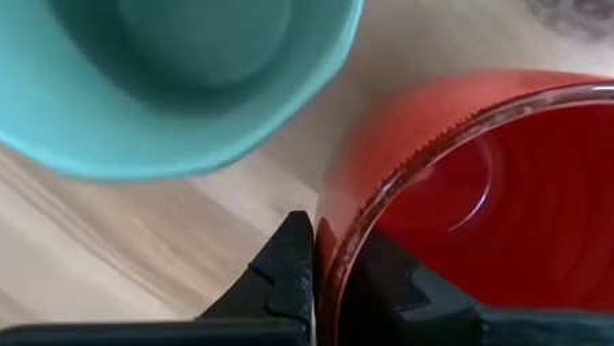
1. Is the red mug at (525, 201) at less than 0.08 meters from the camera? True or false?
false
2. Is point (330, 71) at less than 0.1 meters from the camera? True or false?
true
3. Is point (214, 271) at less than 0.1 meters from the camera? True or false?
false
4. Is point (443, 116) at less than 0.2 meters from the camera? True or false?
true
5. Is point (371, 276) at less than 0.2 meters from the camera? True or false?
true
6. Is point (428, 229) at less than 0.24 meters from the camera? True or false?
true
